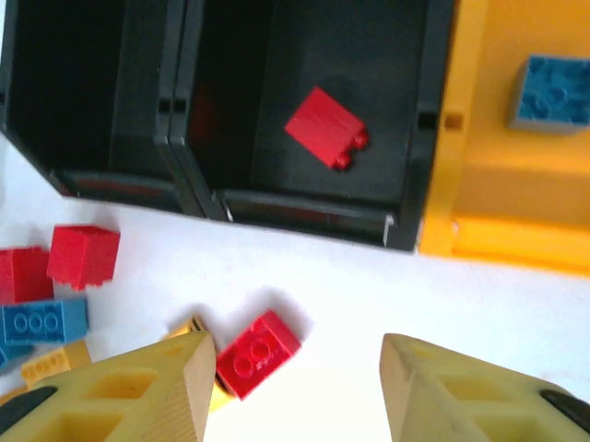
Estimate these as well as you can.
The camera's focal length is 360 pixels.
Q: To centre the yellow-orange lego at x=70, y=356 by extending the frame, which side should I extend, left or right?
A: left
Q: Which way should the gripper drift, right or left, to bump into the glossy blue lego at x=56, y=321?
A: left
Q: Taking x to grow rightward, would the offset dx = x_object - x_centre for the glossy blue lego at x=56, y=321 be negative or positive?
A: negative
